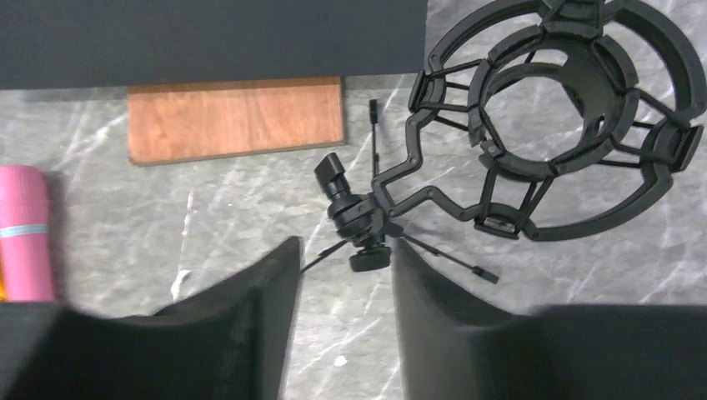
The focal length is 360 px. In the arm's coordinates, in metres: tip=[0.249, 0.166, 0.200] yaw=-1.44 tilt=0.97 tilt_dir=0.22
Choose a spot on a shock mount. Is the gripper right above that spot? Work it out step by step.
Shock mount: at (511, 227)
Spot straight below the gripper: (383, 238)
Offset right in the picture: about 0.065 m
Offset up in the picture: about 0.007 m
Picture right, in the arm's axes = (cos(yaw), sin(yaw)) = (cos(-1.44), sin(-1.44)) = (0.130, -0.991)
Picture up, in the arm's axes = (-sin(yaw), cos(yaw)) = (0.991, 0.130)
Move = offset right * picture right + offset up * picture up = 0.065 * (0.130, -0.991) + 0.007 * (0.991, 0.130) = (0.015, -0.064) m
Goal = tip + move = (0.249, 0.166) + (0.015, -0.064) = (0.264, 0.102) m
Length of the move = sqrt(0.015^2 + (-0.064)^2) = 0.066 m
Lined up (within 0.02 m)? 0.066 >= 0.02, so no
